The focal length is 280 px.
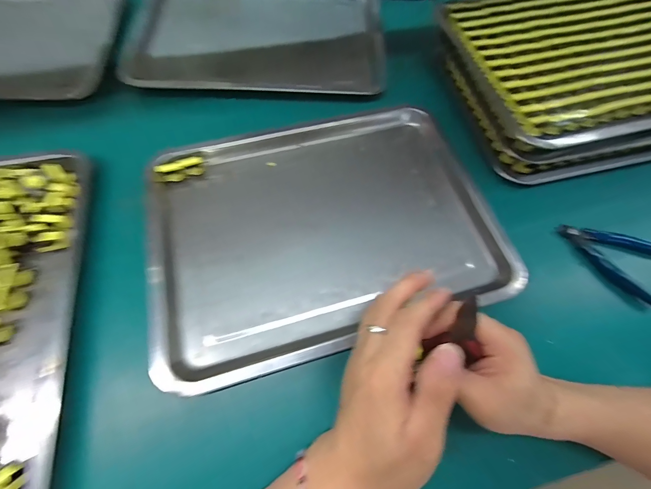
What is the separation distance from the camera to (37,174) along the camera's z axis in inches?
12.79

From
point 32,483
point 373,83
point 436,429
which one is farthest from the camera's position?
point 373,83

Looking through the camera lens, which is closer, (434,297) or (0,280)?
(434,297)

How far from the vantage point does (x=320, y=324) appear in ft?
0.964

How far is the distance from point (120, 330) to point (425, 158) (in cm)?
42.4

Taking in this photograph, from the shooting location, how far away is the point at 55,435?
0.776 feet

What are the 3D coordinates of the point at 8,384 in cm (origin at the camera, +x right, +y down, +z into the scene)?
(-29.9, 13.2, 26.5)

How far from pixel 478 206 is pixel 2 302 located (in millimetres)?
523

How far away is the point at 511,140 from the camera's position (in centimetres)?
35.2

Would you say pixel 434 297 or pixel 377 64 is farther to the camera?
pixel 377 64

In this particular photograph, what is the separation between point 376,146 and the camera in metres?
0.398

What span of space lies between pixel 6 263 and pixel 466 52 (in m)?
0.596

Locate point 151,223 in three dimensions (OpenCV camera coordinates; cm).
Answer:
(-20.0, -2.4, 32.2)

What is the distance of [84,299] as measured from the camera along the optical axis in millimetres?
295

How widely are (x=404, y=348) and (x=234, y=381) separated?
0.170m

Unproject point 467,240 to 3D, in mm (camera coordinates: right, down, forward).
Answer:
(171, -5, 337)

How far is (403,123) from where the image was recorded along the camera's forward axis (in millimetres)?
404

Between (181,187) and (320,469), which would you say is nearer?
(320,469)

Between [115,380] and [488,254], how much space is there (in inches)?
16.87

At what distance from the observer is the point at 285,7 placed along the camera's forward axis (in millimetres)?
526

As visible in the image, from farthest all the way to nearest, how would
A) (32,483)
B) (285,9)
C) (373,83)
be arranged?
(285,9) > (373,83) > (32,483)

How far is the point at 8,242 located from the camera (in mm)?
296

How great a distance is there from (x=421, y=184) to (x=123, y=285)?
391 millimetres
